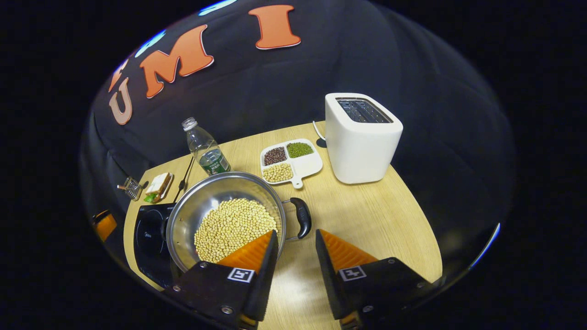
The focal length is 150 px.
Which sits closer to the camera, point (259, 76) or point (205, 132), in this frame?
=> point (205, 132)
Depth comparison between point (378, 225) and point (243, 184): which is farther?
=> point (243, 184)
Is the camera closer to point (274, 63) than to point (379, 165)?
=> no
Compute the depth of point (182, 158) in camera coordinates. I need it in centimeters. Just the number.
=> 50.7
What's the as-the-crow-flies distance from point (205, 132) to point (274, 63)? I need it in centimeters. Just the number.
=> 33.9
